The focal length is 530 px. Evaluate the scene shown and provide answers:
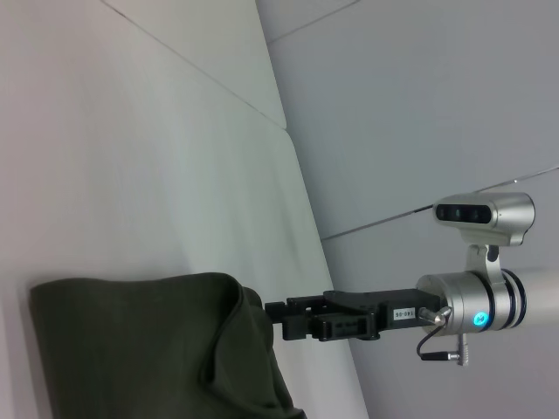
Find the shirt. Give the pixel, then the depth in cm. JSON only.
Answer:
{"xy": [141, 350], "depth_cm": 34.8}

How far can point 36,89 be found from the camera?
0.37 m

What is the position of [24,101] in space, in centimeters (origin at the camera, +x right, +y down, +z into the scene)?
(-16.5, -7.4, 35.6)

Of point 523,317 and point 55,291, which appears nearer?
point 55,291

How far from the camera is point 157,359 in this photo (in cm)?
35.9

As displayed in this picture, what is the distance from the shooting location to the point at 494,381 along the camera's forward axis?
0.83m

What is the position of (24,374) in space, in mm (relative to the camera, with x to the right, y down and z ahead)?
(-134, 86, 288)

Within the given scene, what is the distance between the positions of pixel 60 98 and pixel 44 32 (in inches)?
2.07

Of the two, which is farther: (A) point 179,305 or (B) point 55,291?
(A) point 179,305

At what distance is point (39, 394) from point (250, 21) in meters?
0.79

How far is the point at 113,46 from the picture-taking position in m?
0.48

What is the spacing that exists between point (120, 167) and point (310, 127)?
58.6 cm

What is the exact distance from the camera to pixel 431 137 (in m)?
0.89

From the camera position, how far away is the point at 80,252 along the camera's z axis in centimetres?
35.8

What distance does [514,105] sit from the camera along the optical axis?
0.85 metres

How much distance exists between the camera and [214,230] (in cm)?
55.2

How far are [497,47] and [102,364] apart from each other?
0.80 m

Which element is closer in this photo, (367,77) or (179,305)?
(179,305)
